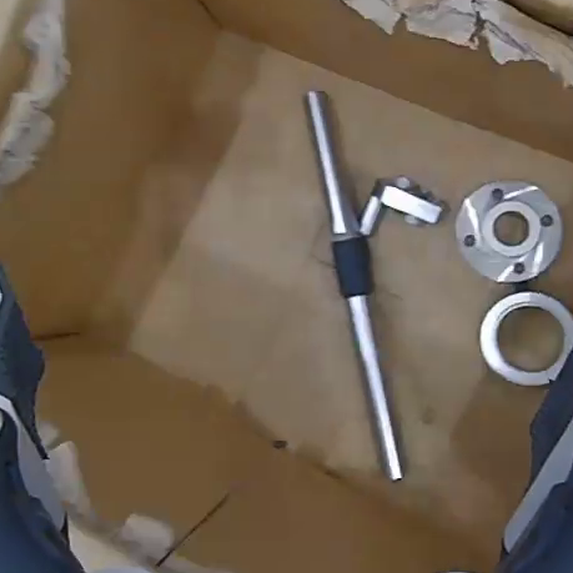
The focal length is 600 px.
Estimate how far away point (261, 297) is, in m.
0.362
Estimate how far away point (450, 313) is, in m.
0.341
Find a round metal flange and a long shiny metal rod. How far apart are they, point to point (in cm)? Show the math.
Round metal flange: at (502, 261), depth ≈ 32.7 cm
Long shiny metal rod: at (341, 215), depth ≈ 34.3 cm
Offset in the image plane ≈ 9.3 cm
Depth offset = 34.3 - 32.7 = 1.6 cm
Distance = √(offset in the image plane² + depth offset²) = √(9.3² + 1.6²) = 9.4 cm
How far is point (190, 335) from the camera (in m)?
0.369
